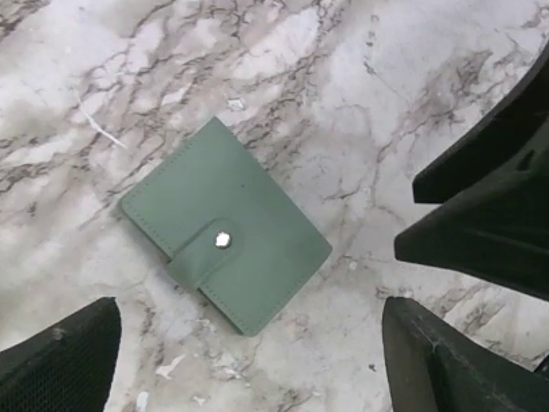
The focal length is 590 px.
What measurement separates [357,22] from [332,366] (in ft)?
0.742

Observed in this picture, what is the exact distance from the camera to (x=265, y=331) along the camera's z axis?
346mm

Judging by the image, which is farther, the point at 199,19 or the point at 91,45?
the point at 199,19

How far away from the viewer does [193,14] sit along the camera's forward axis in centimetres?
35.4

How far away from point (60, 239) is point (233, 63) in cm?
14.5

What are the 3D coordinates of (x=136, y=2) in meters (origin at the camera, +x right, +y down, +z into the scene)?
(-0.079, -0.116, 0.341)

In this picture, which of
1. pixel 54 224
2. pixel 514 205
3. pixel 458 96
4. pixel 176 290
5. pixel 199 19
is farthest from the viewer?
pixel 458 96

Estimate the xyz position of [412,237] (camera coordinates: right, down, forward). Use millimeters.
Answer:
(61, 14, 258)

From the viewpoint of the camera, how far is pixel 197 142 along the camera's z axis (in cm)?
32.7

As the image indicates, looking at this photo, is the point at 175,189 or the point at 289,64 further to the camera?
the point at 289,64

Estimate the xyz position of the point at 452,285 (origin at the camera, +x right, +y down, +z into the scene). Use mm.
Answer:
(123, 55, 402)

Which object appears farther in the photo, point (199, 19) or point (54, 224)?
point (199, 19)

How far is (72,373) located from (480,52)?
40.5 cm

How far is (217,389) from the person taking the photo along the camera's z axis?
33.0cm

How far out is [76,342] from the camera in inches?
4.47

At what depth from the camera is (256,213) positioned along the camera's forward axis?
0.335 m

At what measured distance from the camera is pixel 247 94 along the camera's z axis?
14.19 inches

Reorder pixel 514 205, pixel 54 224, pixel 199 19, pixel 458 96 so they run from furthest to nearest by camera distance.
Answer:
pixel 458 96 > pixel 199 19 > pixel 54 224 > pixel 514 205

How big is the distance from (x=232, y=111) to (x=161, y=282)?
0.110m

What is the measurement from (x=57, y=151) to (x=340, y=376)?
0.212m

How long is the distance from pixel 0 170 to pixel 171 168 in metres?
0.086

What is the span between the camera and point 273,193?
0.341 m

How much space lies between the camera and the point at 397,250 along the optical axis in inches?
10.48
